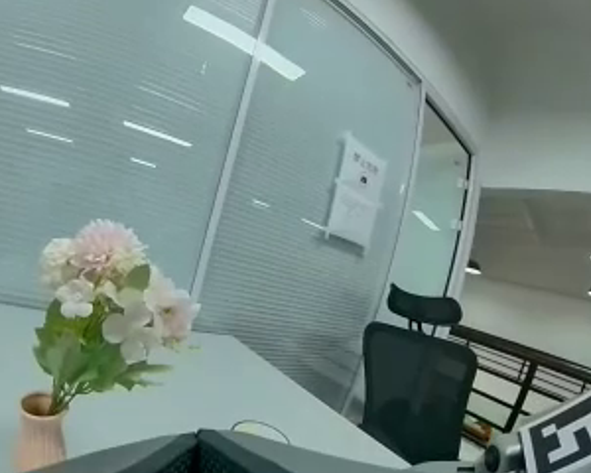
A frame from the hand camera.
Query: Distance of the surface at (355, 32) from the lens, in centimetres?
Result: 148.4
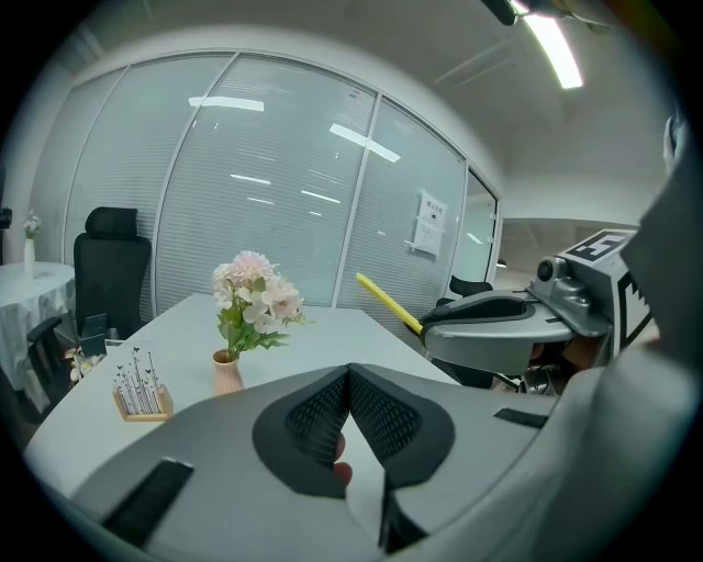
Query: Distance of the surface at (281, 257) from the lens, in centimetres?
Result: 87.3
